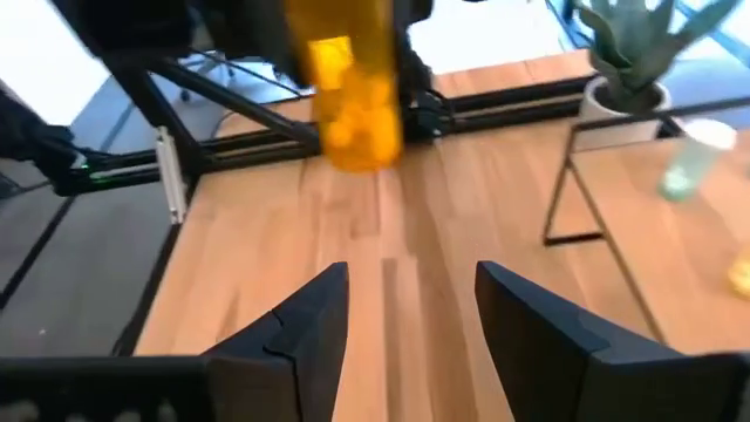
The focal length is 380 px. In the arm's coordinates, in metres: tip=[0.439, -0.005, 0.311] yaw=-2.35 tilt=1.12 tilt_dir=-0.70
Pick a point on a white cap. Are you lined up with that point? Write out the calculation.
White cap: at (707, 130)
Where the gripper would land if lowered vertically: below the picture
Offset right in the picture ≈ 0.203 m
Offset up in the picture ≈ 0.161 m
Picture right, in the arm's axes = (cos(yaw), sin(yaw)) = (cos(-2.35), sin(-2.35)) = (-0.703, -0.711)
Picture up, in the arm's axes = (-sin(yaw), cos(yaw)) = (0.711, -0.703)
Move = offset right × picture right + offset up × picture up = 0.203 × (-0.703, -0.711) + 0.161 × (0.711, -0.703) = (-0.028, -0.258) m
New position = tip + move = (0.439, -0.005) + (-0.028, -0.258) = (0.411, -0.263) m
Distance to move = √((-0.028)² + (-0.258)²) = 0.260 m
Lined up (within 0.02 m)? 0.260 ≥ 0.02, so no
